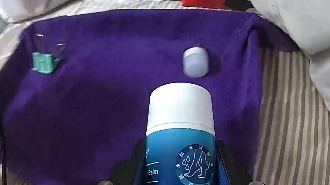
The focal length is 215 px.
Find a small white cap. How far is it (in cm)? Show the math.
Pixel: (195, 62)
Edge pixels: (195, 47), (195, 78)
Span in the image = 78 - 47 = 31 px
Real span ≈ 3.0 cm
Depth = focal length · real span / span in the image = 215 · 3.0 / 31 = 20.8 cm
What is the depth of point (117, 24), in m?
0.249
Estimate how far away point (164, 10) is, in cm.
22.9
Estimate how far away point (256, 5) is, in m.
0.164
